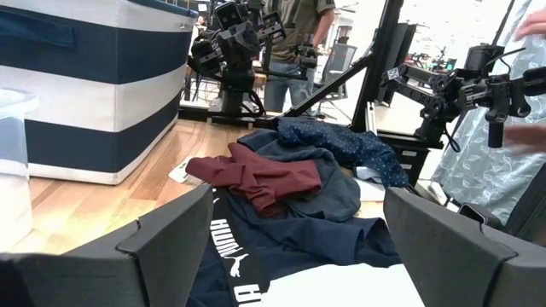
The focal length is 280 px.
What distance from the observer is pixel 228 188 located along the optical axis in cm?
43.8

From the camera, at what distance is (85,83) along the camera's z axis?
0.332m

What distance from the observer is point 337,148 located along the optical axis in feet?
2.045

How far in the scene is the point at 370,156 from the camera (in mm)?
621

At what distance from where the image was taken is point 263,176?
1.459 feet

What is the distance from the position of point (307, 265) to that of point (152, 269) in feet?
0.870

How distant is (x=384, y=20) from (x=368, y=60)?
0.358 ft

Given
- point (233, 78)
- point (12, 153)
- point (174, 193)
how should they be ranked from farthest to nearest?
point (233, 78) > point (174, 193) > point (12, 153)

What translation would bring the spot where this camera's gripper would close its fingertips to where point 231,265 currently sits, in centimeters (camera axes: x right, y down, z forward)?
(-5.6, 9.8, 18.3)

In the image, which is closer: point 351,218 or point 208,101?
point 351,218

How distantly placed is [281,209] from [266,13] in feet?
1.256

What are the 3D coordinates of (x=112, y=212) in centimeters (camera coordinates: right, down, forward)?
(-22.1, 7.7, 37.2)

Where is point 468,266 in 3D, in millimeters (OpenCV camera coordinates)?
(47, 27, 67)

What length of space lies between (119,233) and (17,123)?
0.963ft

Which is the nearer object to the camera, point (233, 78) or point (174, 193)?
point (174, 193)

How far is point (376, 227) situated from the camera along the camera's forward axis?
408 mm

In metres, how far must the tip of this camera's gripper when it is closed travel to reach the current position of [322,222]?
0.252

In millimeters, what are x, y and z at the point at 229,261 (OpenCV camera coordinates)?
(-49, 115, 299)

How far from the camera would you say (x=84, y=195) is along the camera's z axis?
15.57 inches

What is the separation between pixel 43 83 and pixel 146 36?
136 mm

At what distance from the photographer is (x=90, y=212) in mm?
365

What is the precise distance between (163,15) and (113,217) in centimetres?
29.7

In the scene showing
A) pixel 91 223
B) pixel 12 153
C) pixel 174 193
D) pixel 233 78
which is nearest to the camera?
pixel 12 153

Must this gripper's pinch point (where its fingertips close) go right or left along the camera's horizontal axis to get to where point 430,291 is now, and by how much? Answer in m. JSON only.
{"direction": "right", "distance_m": 0.036}

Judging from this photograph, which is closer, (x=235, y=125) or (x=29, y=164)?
(x=29, y=164)

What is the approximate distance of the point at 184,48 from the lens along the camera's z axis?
0.567 metres

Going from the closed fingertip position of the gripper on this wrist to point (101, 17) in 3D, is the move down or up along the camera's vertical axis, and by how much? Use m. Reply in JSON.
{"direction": "up", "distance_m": 0.171}
